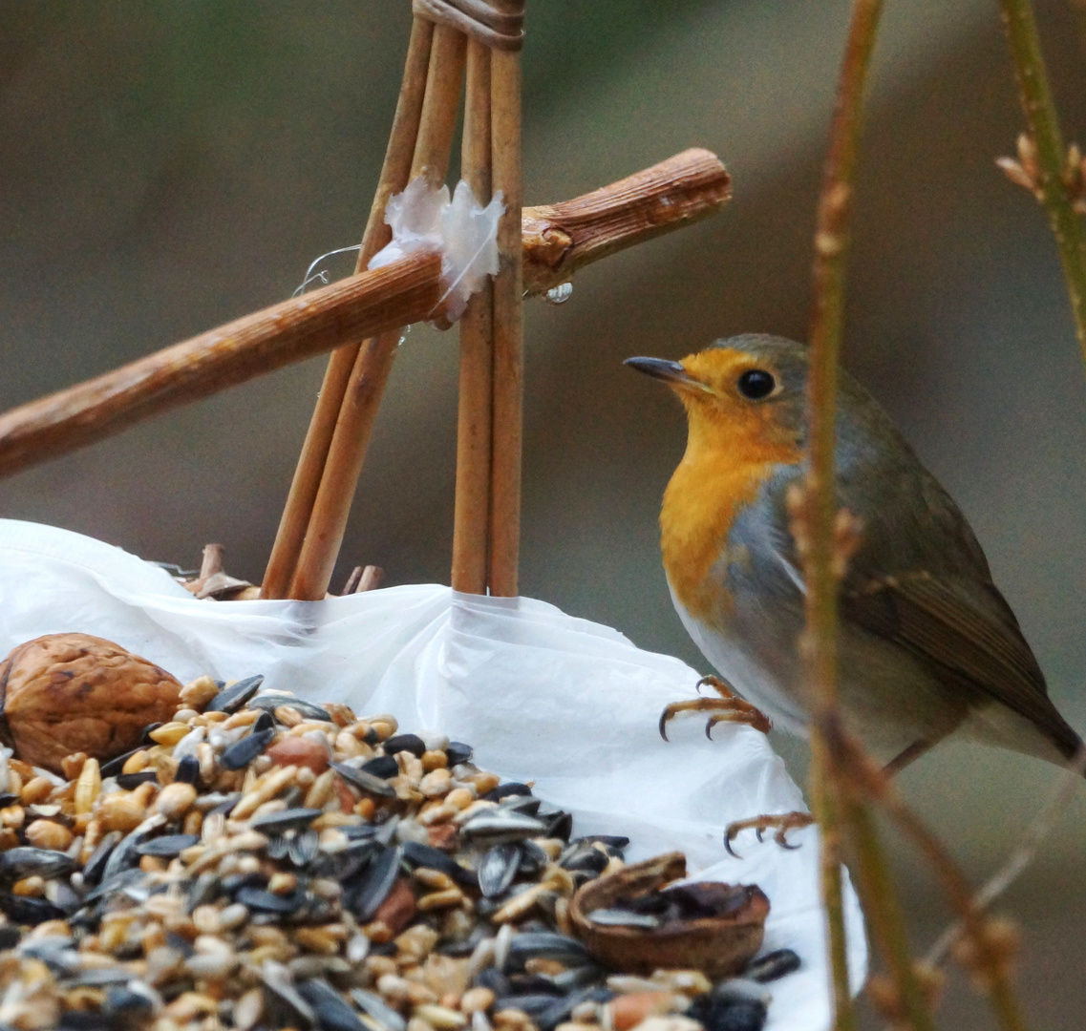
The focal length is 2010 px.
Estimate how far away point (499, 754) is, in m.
0.43
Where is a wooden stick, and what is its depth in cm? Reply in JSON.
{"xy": [348, 351], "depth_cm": 43.6}
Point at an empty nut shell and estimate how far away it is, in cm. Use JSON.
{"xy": [671, 936], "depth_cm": 36.4}
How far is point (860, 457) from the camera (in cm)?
47.0
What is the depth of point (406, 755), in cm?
41.3
